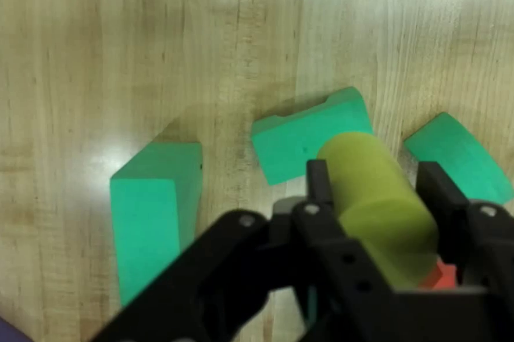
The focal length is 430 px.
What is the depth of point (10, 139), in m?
0.306
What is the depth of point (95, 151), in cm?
30.9
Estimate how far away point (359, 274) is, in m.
0.090
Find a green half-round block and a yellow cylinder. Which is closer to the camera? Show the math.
Green half-round block: pixel (443, 143), depth ≈ 28.5 cm
Yellow cylinder: pixel (383, 214), depth ≈ 13.7 cm
Comparison: 13.7 < 28.5
Closer to the camera: yellow cylinder
